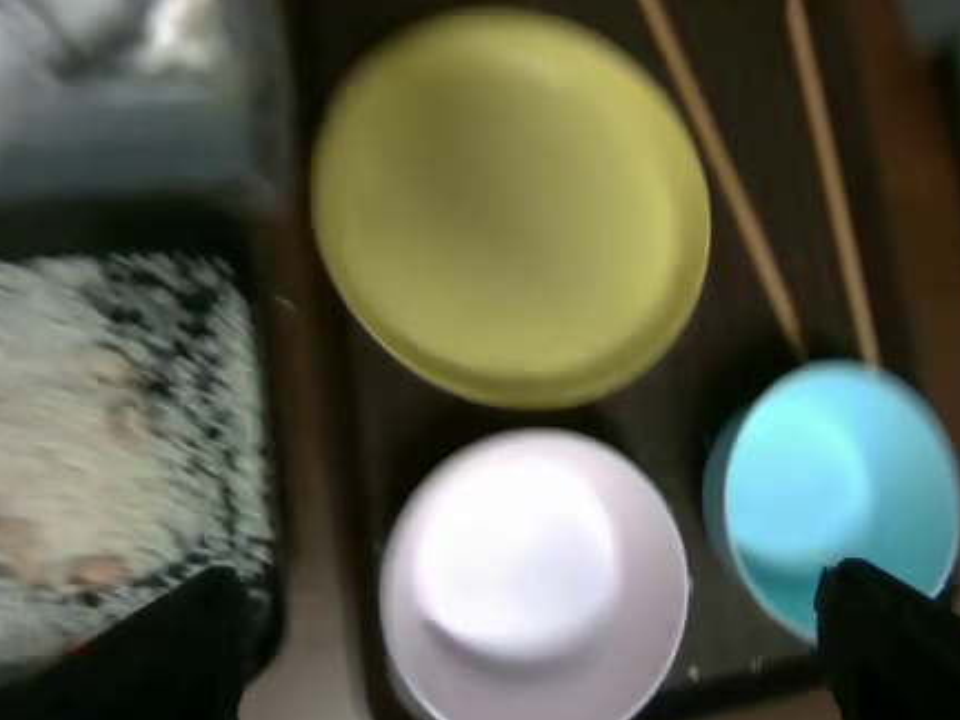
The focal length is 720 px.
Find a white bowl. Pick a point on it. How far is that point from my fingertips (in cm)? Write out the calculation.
Where the fingertips would meet: pixel (523, 601), depth ≈ 9.5 cm
White bowl: pixel (530, 578), depth ≈ 31.0 cm
Ahead = object depth - fingertip depth = 31.0 - 9.5 = 21.5 cm
Right of the fingertips ≈ 0.1 cm
Down from the fingertips ≈ 6.6 cm
Total distance = sqrt(ahead^2 + right^2 + down^2) = sqrt(21.5^2 + 0.1^2 + 6.6^2) = 22.5 cm
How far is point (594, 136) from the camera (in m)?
0.362
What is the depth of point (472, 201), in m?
0.342
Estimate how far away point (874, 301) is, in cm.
38.9
